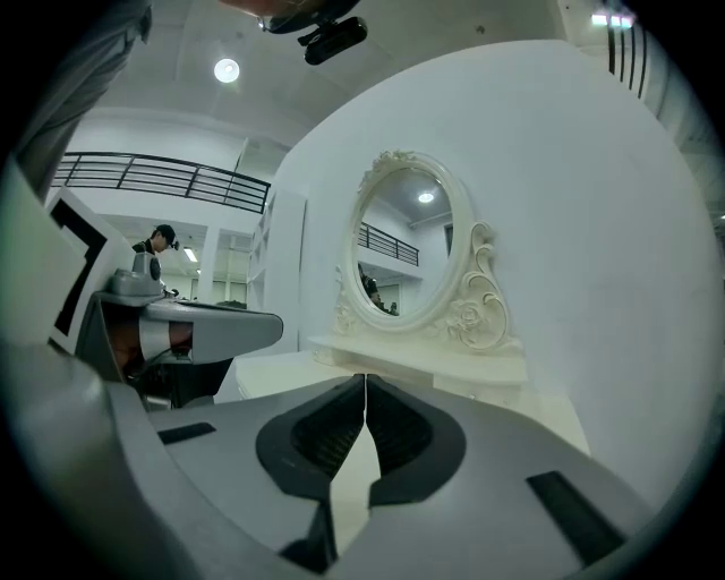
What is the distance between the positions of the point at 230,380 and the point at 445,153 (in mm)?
1533

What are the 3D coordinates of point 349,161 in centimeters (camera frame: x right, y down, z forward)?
(-8.8, -80.6, 89.6)

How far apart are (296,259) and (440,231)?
3.353ft

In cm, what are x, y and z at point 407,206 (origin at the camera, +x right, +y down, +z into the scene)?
(16.0, -32.1, 58.7)

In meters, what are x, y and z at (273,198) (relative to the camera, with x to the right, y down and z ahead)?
(-0.721, -0.756, 1.178)

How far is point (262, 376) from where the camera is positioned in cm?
47.3

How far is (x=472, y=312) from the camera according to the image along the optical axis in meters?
0.372

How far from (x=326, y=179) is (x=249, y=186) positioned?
10.299ft

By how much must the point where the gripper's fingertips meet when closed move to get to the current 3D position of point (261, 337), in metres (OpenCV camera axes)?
(-0.065, -0.022, 0.002)

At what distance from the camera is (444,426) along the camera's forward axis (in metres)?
0.053

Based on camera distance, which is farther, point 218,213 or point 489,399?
point 218,213

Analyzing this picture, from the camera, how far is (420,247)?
543 millimetres

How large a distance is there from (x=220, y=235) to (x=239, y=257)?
101.5 centimetres

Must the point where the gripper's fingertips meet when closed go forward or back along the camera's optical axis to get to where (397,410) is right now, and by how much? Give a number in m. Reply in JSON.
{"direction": "back", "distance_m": 0.032}

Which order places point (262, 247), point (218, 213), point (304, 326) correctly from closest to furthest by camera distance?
point (304, 326) → point (262, 247) → point (218, 213)

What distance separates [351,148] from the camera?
89.7cm

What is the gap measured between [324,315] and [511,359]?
2.703 feet

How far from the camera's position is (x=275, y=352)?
3.426 ft

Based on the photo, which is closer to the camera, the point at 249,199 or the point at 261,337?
the point at 261,337

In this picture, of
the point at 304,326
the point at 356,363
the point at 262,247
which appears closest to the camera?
the point at 356,363

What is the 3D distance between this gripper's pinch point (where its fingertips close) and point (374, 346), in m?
0.447

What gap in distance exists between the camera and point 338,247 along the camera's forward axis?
0.881 meters

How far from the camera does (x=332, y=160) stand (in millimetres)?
1063

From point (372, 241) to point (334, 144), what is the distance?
1.053 metres

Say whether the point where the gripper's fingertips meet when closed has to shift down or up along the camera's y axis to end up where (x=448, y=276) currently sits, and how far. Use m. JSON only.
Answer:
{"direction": "up", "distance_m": 0.096}

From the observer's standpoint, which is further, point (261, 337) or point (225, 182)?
point (225, 182)

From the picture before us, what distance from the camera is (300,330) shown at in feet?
3.699
